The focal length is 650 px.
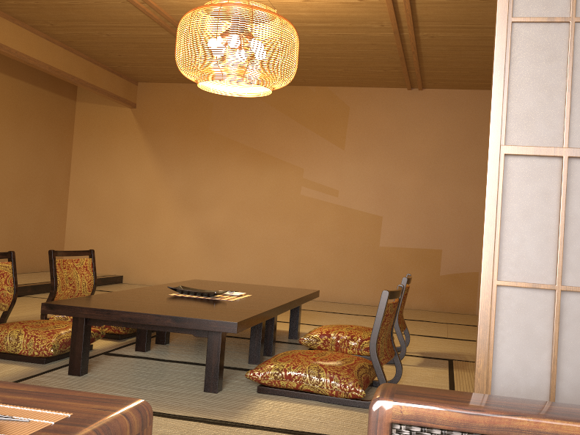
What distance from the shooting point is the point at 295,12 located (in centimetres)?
510

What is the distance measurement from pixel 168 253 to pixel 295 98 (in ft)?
7.94

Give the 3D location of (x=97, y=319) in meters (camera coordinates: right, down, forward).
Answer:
(-0.96, 0.51, 3.26)

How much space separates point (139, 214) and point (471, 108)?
4157 mm

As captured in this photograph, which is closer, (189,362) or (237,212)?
(189,362)

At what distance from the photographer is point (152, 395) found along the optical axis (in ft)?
9.76

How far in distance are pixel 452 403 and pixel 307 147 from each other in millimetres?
6667

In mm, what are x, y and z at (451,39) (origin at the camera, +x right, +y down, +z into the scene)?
(1374, -1511, 5475)

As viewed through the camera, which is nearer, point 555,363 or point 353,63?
point 555,363

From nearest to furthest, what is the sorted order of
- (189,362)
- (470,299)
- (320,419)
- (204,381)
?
(320,419)
(204,381)
(189,362)
(470,299)

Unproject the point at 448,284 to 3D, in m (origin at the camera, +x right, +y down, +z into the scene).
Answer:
(1.76, 0.74, 7.19)

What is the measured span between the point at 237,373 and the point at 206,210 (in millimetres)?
4508

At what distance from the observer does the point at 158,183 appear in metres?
8.03

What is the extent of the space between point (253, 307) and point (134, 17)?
3163 mm

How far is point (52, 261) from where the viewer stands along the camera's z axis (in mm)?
4464

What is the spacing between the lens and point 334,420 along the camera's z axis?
2752mm

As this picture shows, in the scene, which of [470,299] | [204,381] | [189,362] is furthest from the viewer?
[470,299]

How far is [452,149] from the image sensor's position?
23.7 ft

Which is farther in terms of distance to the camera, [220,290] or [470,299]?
[470,299]

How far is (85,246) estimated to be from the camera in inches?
324

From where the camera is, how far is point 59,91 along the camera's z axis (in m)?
7.98

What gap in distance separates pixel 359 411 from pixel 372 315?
3.64m

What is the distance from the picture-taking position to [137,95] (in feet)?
26.7
